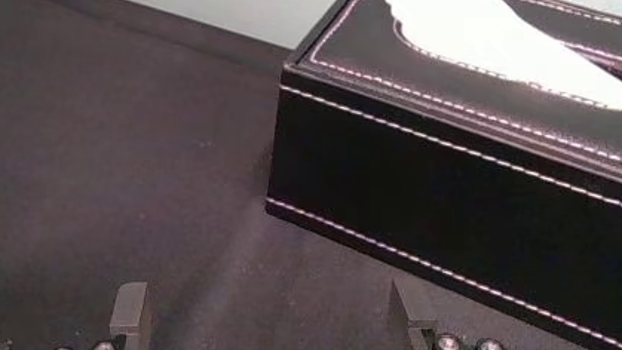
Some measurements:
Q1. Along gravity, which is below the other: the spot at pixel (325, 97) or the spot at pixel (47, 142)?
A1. The spot at pixel (47, 142)

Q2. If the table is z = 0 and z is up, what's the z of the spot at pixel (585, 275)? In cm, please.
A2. Approximately 4.5 centimeters

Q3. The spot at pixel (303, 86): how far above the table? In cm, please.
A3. Approximately 8.9 centimeters

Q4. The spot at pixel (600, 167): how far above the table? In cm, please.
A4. Approximately 9.6 centimeters

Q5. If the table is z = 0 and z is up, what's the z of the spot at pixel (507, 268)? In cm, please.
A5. Approximately 3.1 centimeters

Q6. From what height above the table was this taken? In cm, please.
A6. Approximately 24.0 centimeters

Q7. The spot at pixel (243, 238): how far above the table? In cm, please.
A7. Approximately 0.0 centimeters

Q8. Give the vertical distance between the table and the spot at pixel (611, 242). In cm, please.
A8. Approximately 6.7 centimeters

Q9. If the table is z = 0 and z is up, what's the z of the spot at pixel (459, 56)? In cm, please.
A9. Approximately 9.7 centimeters

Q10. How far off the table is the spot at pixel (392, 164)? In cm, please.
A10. Approximately 6.5 centimeters

